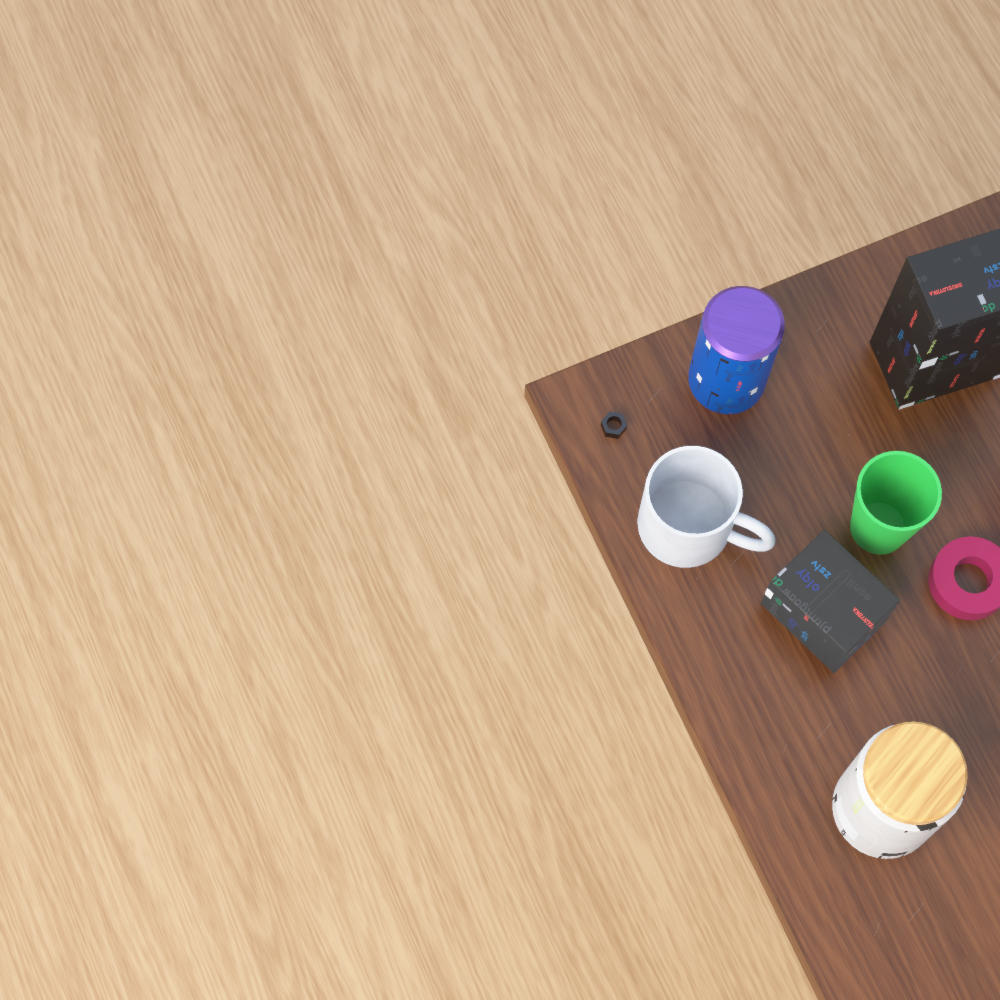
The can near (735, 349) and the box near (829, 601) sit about 0.21 m from each other.
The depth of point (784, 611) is 1.75 m.
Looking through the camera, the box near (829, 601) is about 1.72 m away.
